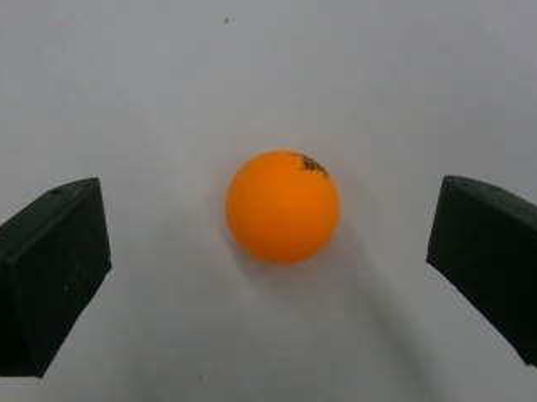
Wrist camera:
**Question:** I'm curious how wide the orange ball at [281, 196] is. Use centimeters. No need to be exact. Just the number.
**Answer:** 4

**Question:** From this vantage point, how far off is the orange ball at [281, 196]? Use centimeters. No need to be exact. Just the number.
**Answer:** 12

